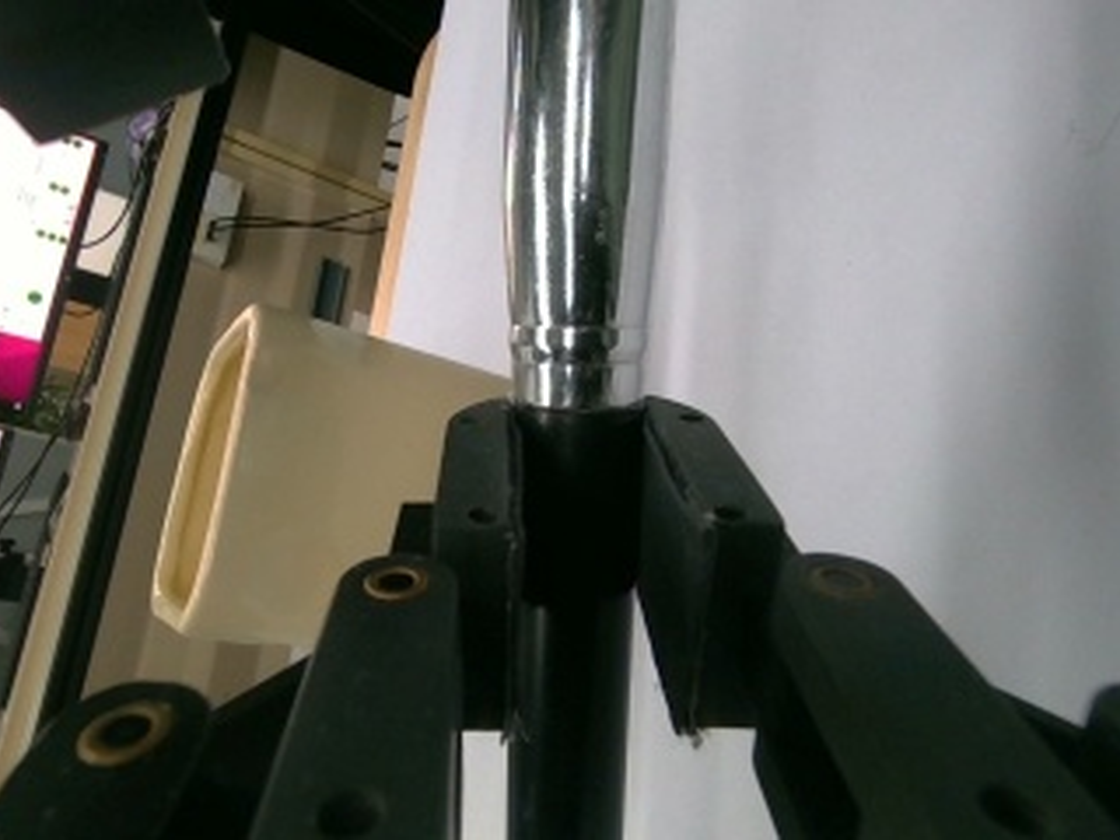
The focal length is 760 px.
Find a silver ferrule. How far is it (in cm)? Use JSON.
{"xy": [593, 43], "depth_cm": 8.5}
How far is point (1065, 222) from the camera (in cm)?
13.4
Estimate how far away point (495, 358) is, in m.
0.313
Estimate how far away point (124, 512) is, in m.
1.004
